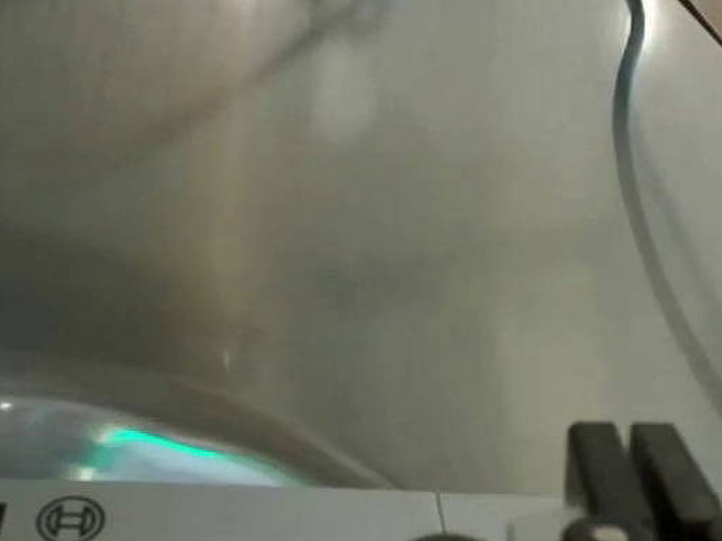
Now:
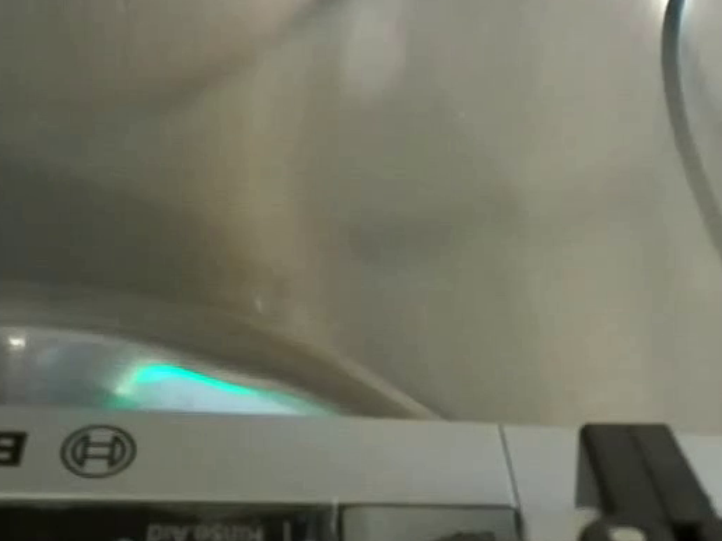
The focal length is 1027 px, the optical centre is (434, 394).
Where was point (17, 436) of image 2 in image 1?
out of view
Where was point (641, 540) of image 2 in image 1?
on the gripper
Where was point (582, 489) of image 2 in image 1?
on the gripper
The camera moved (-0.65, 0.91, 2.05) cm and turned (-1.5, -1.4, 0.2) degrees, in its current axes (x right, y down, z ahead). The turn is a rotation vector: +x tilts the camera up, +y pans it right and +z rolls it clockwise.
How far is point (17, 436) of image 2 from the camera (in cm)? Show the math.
Same point in image 1: out of view, so can't triangulate
Depth ≈ 16.7 cm
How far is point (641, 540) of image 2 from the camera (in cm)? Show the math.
Same point in image 1: it moves with the camera, so can't triangulate
Depth ≈ 12.8 cm
